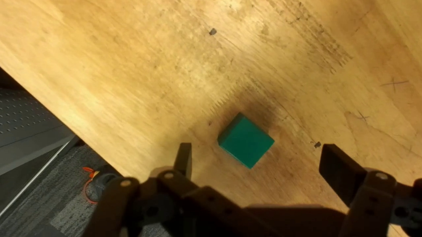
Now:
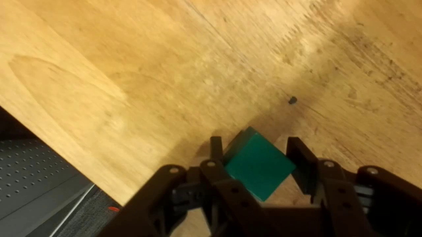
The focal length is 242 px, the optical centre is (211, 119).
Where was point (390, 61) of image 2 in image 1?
[299, 3]
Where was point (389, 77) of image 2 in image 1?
[298, 18]
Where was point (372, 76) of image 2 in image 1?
[283, 15]
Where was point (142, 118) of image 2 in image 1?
[76, 37]
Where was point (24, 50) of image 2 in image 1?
out of view
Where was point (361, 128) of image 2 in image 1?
[270, 62]
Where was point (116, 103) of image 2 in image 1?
[52, 21]
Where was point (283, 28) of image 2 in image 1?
out of view
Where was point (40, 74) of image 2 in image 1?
out of view
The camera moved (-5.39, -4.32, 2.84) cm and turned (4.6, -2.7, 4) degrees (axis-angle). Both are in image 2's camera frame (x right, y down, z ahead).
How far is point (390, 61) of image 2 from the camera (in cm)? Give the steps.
In image 1: (299, 3)
Lens distortion: small
Without the rotation = (299, 3) rotated by (-4.6, 2.7, -4) degrees = (301, 18)
Shift in x = 301 - 390 = -89 px
Pixels from centre = 301 - 211 = 90 px
Depth = (focal length * move right - pixels from centre * move ahead) / shift = (242 * (-5.39) - 90 * 2.84) / (-89) = (-1304.38 - 255.6) / (-89) = -1559.98 / (-89) = 17.5 cm
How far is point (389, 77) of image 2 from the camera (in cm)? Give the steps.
In image 1: (298, 18)
Lens distortion: small
Without the rotation = (298, 18) rotated by (-4.6, 2.7, -4) degrees = (302, 33)
Shift in x = 302 - 389 = -87 px
Pixels from centre = 302 - 211 = 91 px
Depth = (focal length * move right - pixels from centre * move ahead) / shift = (242 * (-5.39) - 91 * 2.84) / (-87) = (-1304.38 - 258.44) / (-87) = -1562.82 / (-87) = 18.0 cm
